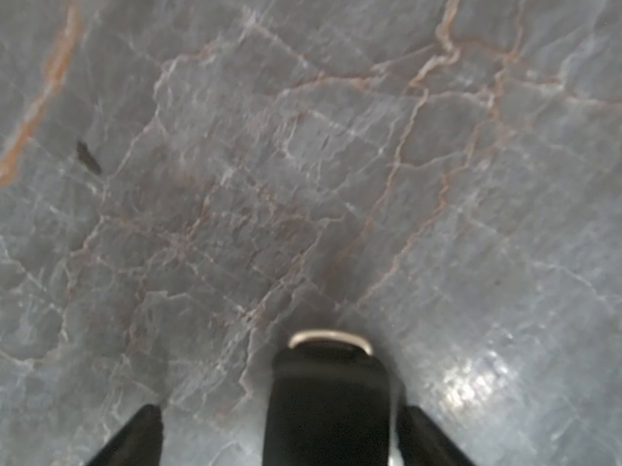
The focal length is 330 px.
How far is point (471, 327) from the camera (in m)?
0.092
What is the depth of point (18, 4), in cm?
9.1
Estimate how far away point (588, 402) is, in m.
0.092
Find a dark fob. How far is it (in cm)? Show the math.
Position in the image: (325, 444)
Opposite edges: (266, 425), (389, 432)
Size in pixels = √((389 - 266)² + (432 - 425)²) = 123 px
Real size ≈ 3.1 cm
Depth = focal length · real size / size in pixels = 330 · 3.1 / 123 = 8.3 cm
